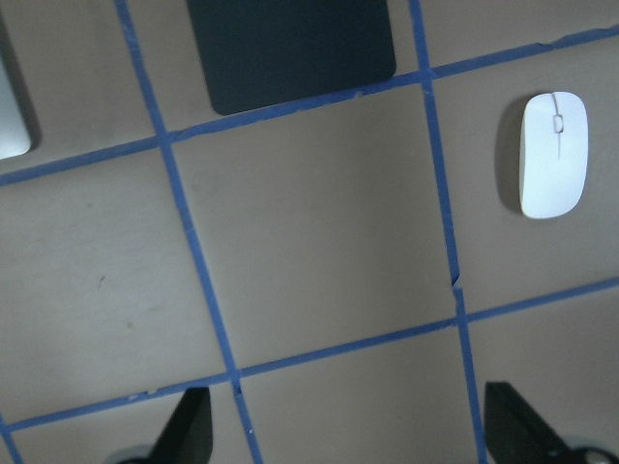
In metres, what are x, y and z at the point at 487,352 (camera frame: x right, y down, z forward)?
(0.184, 0.126, 0.469)

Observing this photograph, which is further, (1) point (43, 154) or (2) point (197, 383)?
(2) point (197, 383)

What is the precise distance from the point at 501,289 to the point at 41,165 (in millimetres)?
449

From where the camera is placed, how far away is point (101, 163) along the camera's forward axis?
401 mm

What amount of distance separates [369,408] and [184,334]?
21.0 cm

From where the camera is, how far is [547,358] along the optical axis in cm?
47.5

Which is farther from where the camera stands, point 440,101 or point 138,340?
point 138,340

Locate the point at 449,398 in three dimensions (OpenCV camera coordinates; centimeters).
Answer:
(14.7, 17.9, 48.1)

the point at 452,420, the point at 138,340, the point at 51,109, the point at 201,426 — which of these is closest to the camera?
the point at 201,426

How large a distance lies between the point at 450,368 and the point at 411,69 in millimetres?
302

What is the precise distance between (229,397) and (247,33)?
352mm

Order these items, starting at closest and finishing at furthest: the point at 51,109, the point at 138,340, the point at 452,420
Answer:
the point at 51,109 → the point at 138,340 → the point at 452,420

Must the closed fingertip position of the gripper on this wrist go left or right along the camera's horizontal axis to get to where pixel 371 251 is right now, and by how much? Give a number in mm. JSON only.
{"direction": "right", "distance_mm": 46}

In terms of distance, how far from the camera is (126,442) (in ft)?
1.556

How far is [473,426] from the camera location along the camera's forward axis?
491 mm

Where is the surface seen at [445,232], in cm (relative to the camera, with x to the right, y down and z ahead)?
(12.9, 0.0, 43.3)

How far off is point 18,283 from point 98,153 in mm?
150

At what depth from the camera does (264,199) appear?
16.38 inches

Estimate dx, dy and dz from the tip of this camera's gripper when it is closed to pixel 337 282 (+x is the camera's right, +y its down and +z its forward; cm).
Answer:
(1.3, -0.8, 28.1)

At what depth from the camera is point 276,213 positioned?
42.0 cm

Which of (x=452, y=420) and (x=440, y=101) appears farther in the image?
(x=452, y=420)

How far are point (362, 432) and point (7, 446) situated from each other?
37.5 centimetres

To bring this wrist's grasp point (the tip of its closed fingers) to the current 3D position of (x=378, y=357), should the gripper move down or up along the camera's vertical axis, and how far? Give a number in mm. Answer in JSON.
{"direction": "down", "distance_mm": 72}

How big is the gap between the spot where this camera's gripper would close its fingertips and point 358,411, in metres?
0.348

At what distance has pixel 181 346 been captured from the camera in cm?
45.0

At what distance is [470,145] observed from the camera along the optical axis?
1.354 feet

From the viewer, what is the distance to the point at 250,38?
1.246ft
